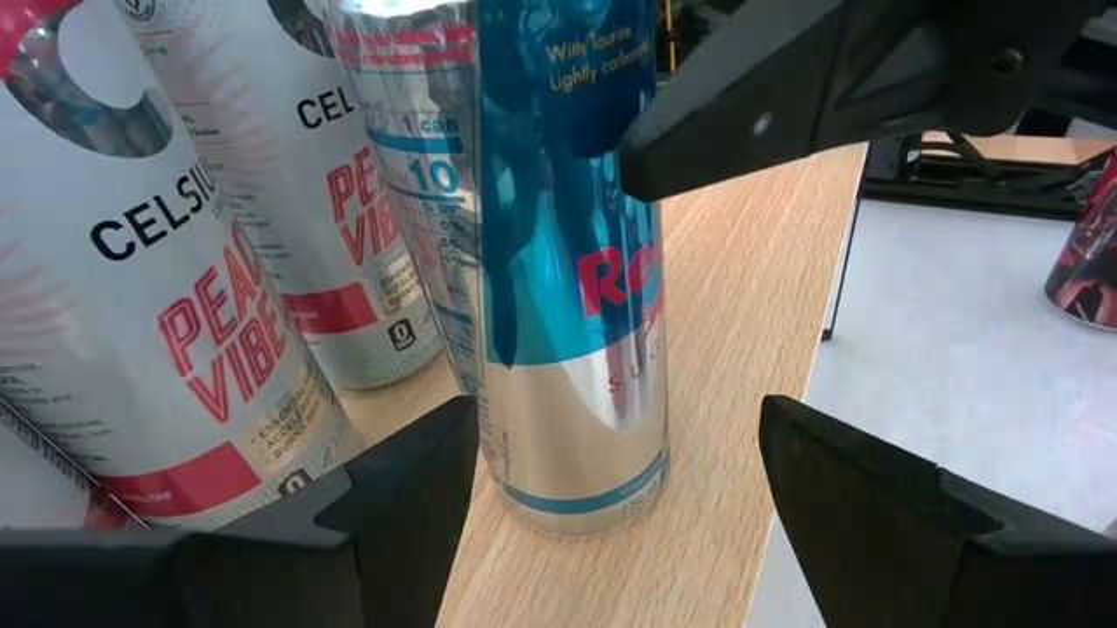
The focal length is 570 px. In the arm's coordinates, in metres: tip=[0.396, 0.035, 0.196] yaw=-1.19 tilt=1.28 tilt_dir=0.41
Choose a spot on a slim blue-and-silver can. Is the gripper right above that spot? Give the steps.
Slim blue-and-silver can: at (568, 262)
Going straight down, the gripper lands at: (627, 564)
Offset right in the picture ~ -0.006 m
Offset up in the picture ~ 0.009 m
Picture right, in the arm's axes = (cos(yaw), sin(yaw)) = (cos(-1.19), sin(-1.19)) = (0.372, -0.928)
Picture up, in the arm's axes = (-sin(yaw), cos(yaw)) = (0.928, 0.372)
Move = offset right * picture right + offset up * picture up = -0.006 * (0.372, -0.928) + 0.009 * (0.928, 0.372) = (0.006, 0.009) m
Target = tip + move = (0.396, 0.035) + (0.006, 0.009) = (0.402, 0.044) m
Distance to move = sqrt(0.006**2 + 0.009**2) = 0.011 m
Lined up (within 0.02 m)? 0.011 < 0.02, so yes
